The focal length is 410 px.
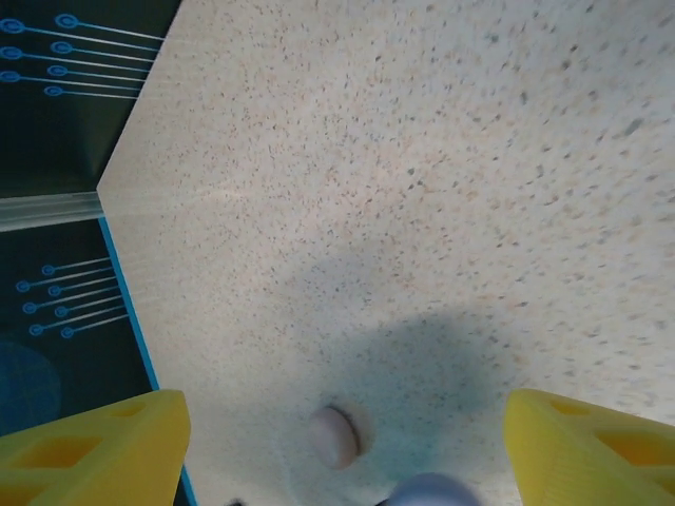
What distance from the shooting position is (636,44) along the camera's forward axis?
158mm

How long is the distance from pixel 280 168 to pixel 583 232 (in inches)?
8.78

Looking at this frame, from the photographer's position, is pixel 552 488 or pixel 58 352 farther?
pixel 58 352

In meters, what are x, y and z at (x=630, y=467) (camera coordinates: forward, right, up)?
(0.059, 0.042, -0.030)

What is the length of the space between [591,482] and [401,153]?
0.677 feet

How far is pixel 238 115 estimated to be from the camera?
356 mm

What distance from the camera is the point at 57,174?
2.071 feet

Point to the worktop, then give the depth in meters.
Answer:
[422, 158], 0.235 meters

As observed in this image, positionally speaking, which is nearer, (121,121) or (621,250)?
(621,250)

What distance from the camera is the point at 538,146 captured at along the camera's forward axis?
19.0 cm

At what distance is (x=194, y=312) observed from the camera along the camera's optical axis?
50.9 centimetres

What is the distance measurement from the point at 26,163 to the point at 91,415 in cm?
65.3

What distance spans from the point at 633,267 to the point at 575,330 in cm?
4.0

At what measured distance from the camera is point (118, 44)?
1.364 ft

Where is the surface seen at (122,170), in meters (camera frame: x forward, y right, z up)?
(0.588, -0.310, 0.125)

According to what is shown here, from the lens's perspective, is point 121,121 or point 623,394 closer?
point 623,394

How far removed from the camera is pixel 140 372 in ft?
2.41

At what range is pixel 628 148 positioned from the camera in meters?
0.17
